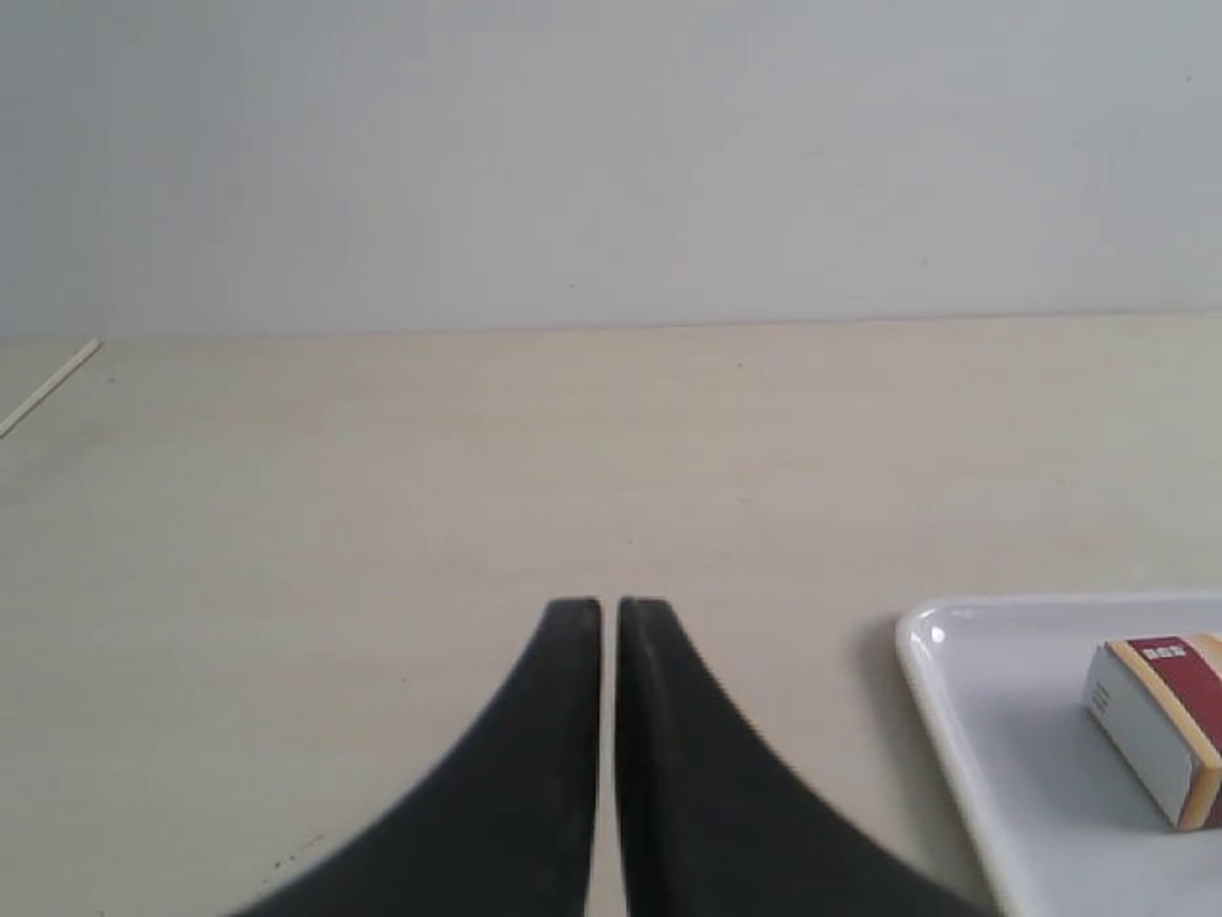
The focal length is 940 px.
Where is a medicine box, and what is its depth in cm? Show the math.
Location: (1161, 725)
Endpoints: (1153, 637), (1153, 803)
Span in the image = 803 - 637 = 166 px
Actual span ≈ 5.6 cm
Depth = focal length × actual span / span in the image = 940 × 5.6 / 166 = 31.7 cm
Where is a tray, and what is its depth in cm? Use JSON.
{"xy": [974, 736], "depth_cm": 35.2}
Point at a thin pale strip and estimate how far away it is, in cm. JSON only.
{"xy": [48, 386], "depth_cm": 64.0}
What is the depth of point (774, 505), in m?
0.490
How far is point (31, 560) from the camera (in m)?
0.471
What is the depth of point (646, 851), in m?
0.074
